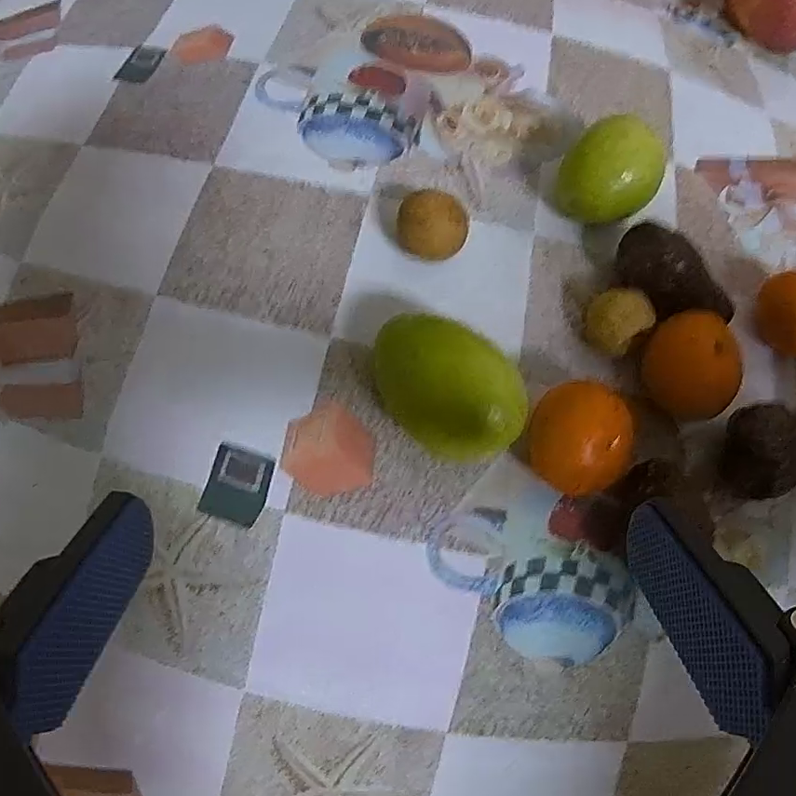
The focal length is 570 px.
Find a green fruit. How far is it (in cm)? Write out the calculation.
Location: (445, 382)
Opposite edges: (383, 325), (509, 443)
Span in the image = sqrt((509 - 383)**2 + (443 - 325)**2) = 173 px
Physical span ~ 5.1 cm
Distance = focal length * physical span / span in the image = 570 * 5.1 / 173 = 16.8 cm
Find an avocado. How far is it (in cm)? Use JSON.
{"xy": [662, 264], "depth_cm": 18.8}
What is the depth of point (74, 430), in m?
0.18
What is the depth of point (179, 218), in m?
0.21
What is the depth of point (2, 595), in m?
0.15
